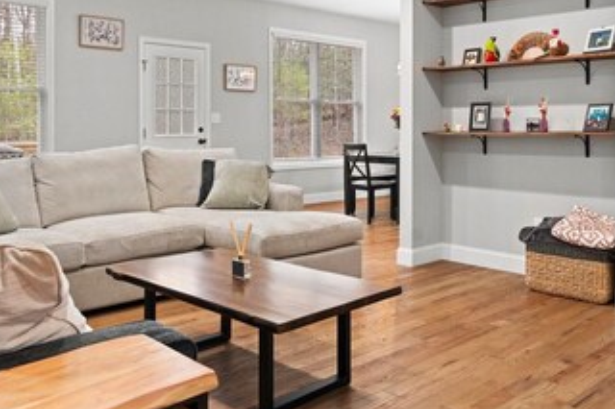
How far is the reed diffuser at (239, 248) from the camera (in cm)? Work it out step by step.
Edges: (246, 223), (246, 280)
True span ≈ 25.2 cm
Span in the image = 280 - 223 = 57 px
Focal length ≈ 640 px
Distance = focal length * true span / span in the image = 640 * 25.2 / 57 = 282.9 cm
